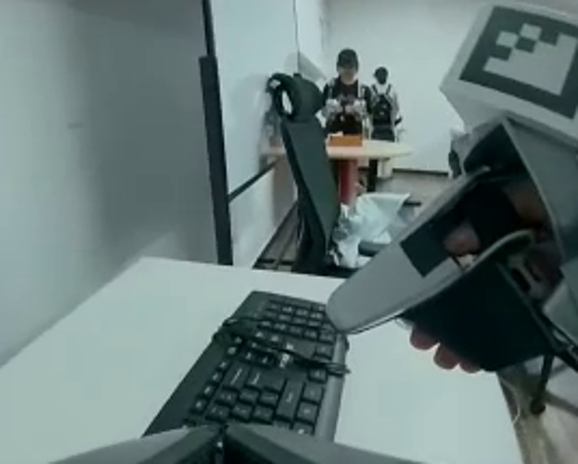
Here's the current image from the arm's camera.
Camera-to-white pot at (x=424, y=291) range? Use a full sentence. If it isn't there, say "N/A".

N/A

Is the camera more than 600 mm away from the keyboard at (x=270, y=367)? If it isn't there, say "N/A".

no

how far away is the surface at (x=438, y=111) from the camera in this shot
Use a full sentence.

The depth of the surface at (x=438, y=111) is 4699 mm.

